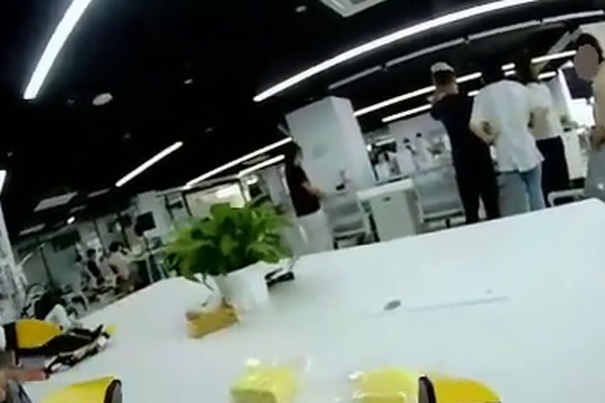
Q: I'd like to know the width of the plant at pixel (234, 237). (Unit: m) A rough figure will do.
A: Just about 0.19 metres.
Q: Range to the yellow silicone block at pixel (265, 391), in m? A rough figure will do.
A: It's 0.43 metres away.
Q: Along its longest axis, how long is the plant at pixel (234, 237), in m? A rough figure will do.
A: I'd guess 0.35 metres.
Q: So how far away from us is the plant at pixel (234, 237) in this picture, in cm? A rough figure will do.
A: 89 centimetres from the camera.
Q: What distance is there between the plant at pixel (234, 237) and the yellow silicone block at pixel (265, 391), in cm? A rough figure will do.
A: Roughly 52 centimetres in a straight line.
